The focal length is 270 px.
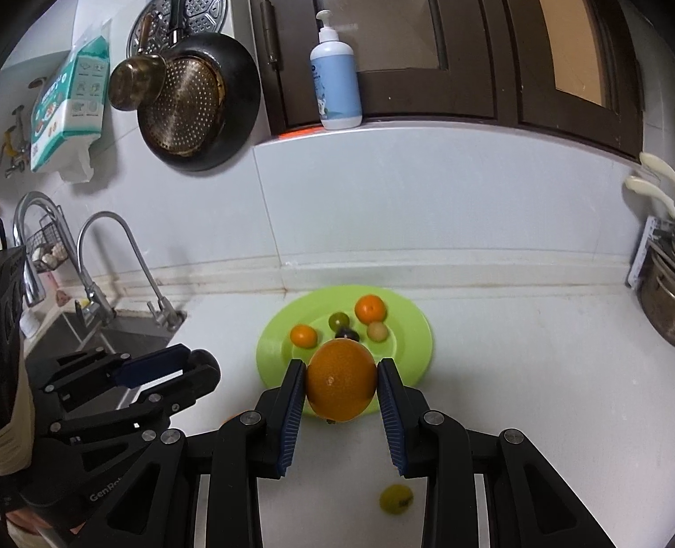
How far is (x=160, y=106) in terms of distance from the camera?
276 millimetres

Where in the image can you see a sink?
(84, 338)

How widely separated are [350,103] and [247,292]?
35.6 cm

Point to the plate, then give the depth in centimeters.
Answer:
[415, 334], 31.7 centimeters

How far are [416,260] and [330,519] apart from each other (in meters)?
0.36

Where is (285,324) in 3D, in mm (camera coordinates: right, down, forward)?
(-71, 69, 366)

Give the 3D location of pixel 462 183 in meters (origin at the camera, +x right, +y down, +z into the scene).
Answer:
(0.171, -0.127, 0.334)

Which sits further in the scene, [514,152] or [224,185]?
[224,185]

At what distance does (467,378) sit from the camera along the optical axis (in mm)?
267

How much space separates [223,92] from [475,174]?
0.35 m

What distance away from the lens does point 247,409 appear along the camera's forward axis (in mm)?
272

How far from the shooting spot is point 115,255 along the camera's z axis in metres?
0.50

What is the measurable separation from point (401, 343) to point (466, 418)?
121 mm

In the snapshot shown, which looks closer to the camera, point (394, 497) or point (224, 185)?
point (394, 497)

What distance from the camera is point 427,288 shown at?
1.361 feet

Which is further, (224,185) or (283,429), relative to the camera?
(224,185)

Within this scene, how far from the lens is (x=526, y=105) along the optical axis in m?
0.29

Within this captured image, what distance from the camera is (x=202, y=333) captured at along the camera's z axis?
1.299ft

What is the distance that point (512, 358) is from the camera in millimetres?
275

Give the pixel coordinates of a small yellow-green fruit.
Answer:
(396, 499)
